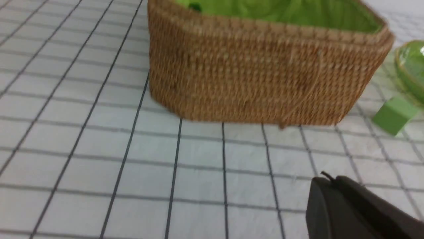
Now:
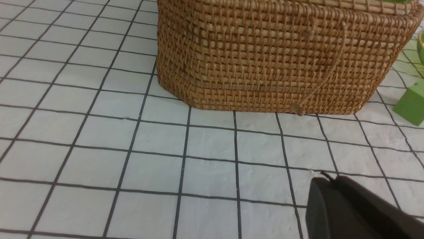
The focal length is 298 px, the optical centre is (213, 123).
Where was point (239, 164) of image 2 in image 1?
[226, 173]
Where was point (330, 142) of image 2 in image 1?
[312, 152]
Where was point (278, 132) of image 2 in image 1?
[263, 142]
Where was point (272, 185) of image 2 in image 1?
[257, 191]
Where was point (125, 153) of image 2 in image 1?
[119, 163]
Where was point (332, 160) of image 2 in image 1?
[313, 168]
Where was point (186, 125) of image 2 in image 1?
[177, 135]
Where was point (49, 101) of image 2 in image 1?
[47, 113]
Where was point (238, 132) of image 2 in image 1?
[226, 143]
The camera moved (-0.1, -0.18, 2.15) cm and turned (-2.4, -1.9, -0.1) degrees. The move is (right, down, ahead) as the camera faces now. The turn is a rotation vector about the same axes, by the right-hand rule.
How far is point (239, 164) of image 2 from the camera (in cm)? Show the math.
Same point in image 1: (226, 173)
Lens distortion: small
Corrected for the turn = (226, 173) rotated by (2.4, 1.9, 0.1) degrees = (236, 160)
Disparity in y = 160 - 164 = -4 px, too small to triangulate
Depth ≈ 26.8 cm
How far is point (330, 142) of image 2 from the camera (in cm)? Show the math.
Same point in image 1: (312, 152)
Lens distortion: small
Corrected for the turn = (312, 152) rotated by (2.4, 1.9, 0.1) degrees = (323, 140)
Disparity in x = 323 - 330 = -7 px, too small to triangulate
Depth ≈ 30.7 cm
